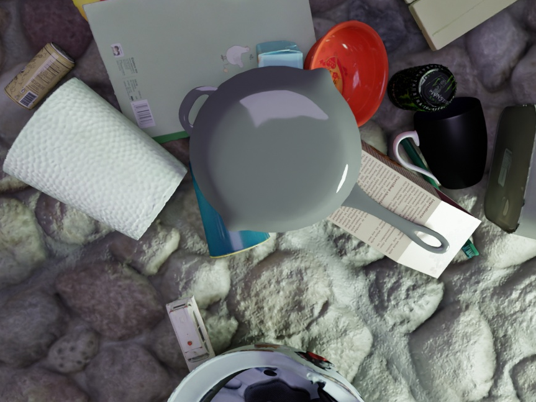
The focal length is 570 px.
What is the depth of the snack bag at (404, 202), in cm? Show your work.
Edge pixels: (362, 148), (480, 222)
Actual span: about 17.6 cm
Span in the image = sqrt((480 - 362)^2 + (222 - 148)^2) = 139 px
Depth = focal length * actual span / span in the image = 570 * 17.6 / 139 = 72.2 cm
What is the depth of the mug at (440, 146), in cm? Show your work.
Edge pixels: (392, 143), (487, 143)
Actual span: about 12.0 cm
Span in the image = 487 - 392 = 95 px
Depth = focal length * actual span / span in the image = 570 * 12.0 / 95 = 72.0 cm
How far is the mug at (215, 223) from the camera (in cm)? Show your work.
Edge pixels: (190, 171), (269, 237)
Actual span: about 12.8 cm
Span in the image = sqrt((269 - 190)^2 + (237 - 171)^2) = 103 px
Depth = focal length * actual span / span in the image = 570 * 12.8 / 103 = 70.8 cm
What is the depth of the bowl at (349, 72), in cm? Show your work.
Edge pixels: (317, 41), (378, 107)
Actual span: about 11.0 cm
Span in the image = sqrt((378 - 317)^2 + (107 - 41)^2) = 90 px
Depth = focal length * actual span / span in the image = 570 * 11.0 / 90 = 69.7 cm
